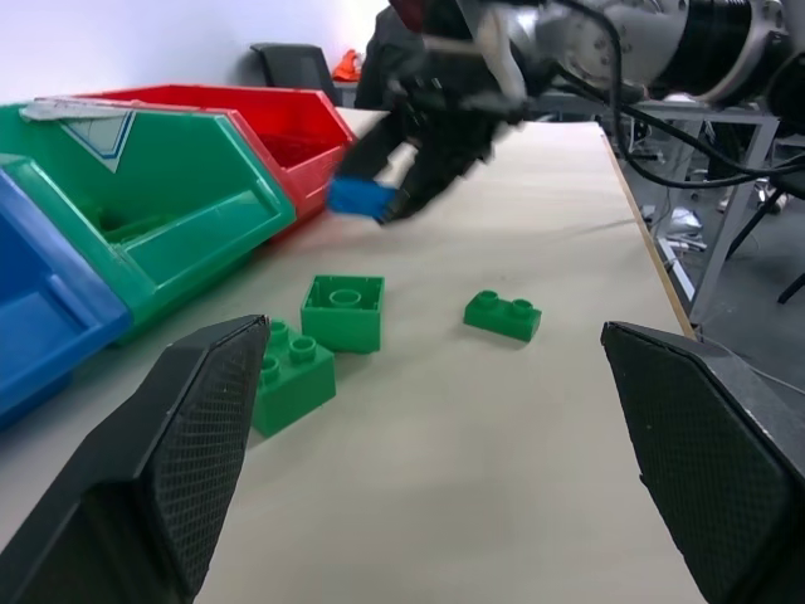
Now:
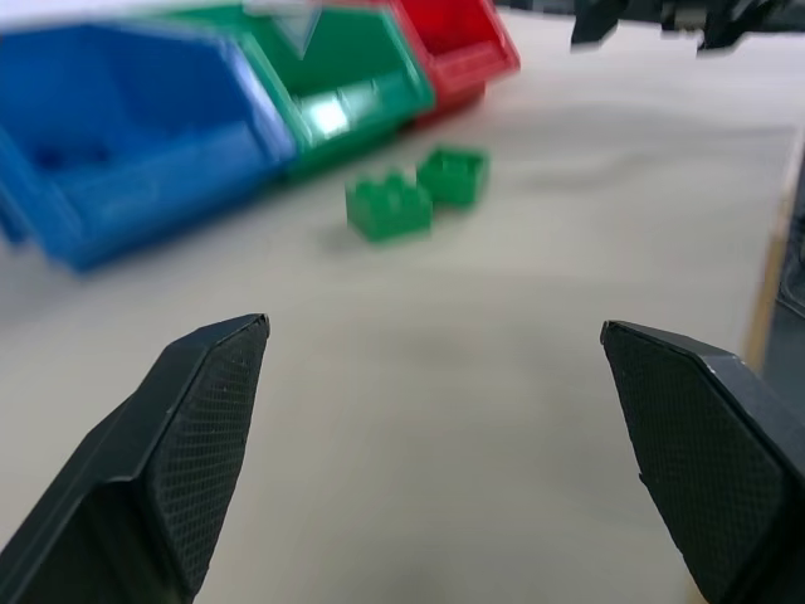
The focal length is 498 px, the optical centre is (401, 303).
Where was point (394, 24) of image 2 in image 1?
[232, 131]
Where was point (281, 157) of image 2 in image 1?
[104, 320]
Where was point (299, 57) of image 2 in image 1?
[109, 174]
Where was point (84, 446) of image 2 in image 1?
on the gripper
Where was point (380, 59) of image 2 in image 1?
[221, 172]
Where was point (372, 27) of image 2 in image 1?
[207, 134]
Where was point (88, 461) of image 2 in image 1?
on the gripper
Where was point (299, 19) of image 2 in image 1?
[104, 123]
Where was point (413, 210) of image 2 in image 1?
[309, 370]
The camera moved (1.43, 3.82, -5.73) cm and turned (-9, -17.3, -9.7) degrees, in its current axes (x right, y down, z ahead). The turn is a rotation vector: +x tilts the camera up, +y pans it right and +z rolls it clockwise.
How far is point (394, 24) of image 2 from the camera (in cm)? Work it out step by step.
In image 1: (232, 131)
Lens distortion: small
Without the rotation = (232, 131) rotated by (9, 17.3, 9.7) degrees = (420, 34)
Parallax in x = 420 - 394 = 26 px
Pixels from centre = 420 - 401 = 19 px
Depth = (focal length * move right - pixels from centre * move ahead) / parallax = (498 * 1.43 - 19 * (-5.73)) / 26 = (712.14 - (-108.87)) / 26 = 821.01 / 26 = 31.6 cm
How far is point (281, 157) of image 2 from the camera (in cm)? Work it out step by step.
In image 1: (104, 320)
Lens distortion: small
Without the rotation = (104, 320) rotated by (9, 17.3, 9.7) degrees = (286, 211)
Parallax in y = 211 - 157 = 54 px
Pixels from centre = 211 - 303 = -92 px
Depth = (focal length * move down - pixels from centre * move ahead) / parallax = (498 * 3.82 - (-92) * (-5.73)) / 54 = (1902.36 - 527.16) / 54 = 1375.2 / 54 = 25.5 cm
